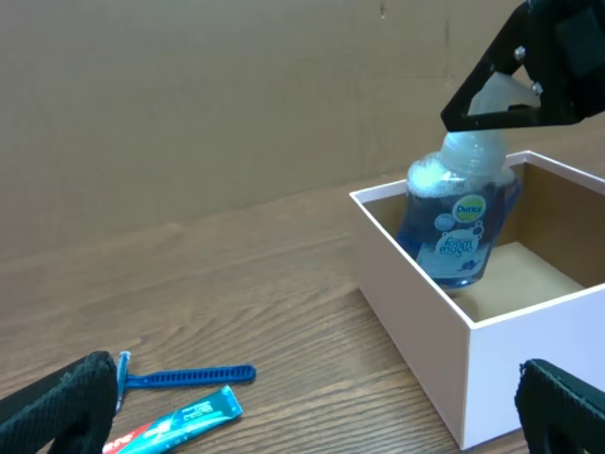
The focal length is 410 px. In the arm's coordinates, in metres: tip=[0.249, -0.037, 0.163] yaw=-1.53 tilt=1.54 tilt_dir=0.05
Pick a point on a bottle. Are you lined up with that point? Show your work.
Bottle: at (463, 183)
Spot straight below the gripper: below the picture
Offset right in the picture ≈ 0.094 m
Offset up in the picture ≈ 0.197 m
Picture right, in the arm's axes = (cos(yaw), sin(yaw)) = (cos(-1.53), sin(-1.53)) = (0.041, -0.999)
Picture up, in the arm's axes = (-sin(yaw), cos(yaw)) = (0.999, 0.041)
Move = offset right * picture right + offset up * picture up = 0.094 * (0.041, -0.999) + 0.197 * (0.999, 0.041) = (0.201, -0.086) m
Goal = tip + move = (0.249, -0.037) + (0.201, -0.086) = (0.450, -0.123) m
Distance to move = sqrt(0.201^2 + (-0.086)^2) = 0.219 m
Lined up (within 0.02 m)? 0.219 >= 0.02, so no
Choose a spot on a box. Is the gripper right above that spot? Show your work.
Box: at (594, 298)
Spot straight below the gripper: below the picture
Offset right in the picture ≈ 0.133 m
Offset up in the picture ≈ 0.100 m
Picture right, in the arm's axes = (cos(yaw), sin(yaw)) = (cos(-1.53), sin(-1.53)) = (0.041, -0.999)
Picture up, in the arm's axes = (-sin(yaw), cos(yaw)) = (0.999, 0.041)
Move = offset right * picture right + offset up * picture up = 0.133 * (0.041, -0.999) + 0.100 * (0.999, 0.041) = (0.105, -0.129) m
Goal = tip + move = (0.249, -0.037) + (0.105, -0.129) = (0.354, -0.166) m
Distance to move = sqrt(0.105^2 + (-0.129)^2) = 0.166 m
Lined up (within 0.02 m)? 0.166 >= 0.02, so no
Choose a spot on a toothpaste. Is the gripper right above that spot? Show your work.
Toothpaste: at (180, 426)
Spot straight below the gripper: below the picture
Offset right in the picture ≈ -0.115 m
Offset up in the picture ≈ 0.113 m
Picture right, in the arm's axes = (cos(yaw), sin(yaw)) = (cos(-1.53), sin(-1.53)) = (0.041, -0.999)
Picture up, in the arm's axes = (-sin(yaw), cos(yaw)) = (0.999, 0.041)
Move = offset right * picture right + offset up * picture up = -0.115 * (0.041, -0.999) + 0.113 * (0.999, 0.041) = (0.108, 0.120) m
Goal = tip + move = (0.249, -0.037) + (0.108, 0.120) = (0.357, 0.083) m
Distance to move = sqrt(0.108^2 + 0.120^2) = 0.161 m
Lined up (within 0.02 m)? 0.161 >= 0.02, so no
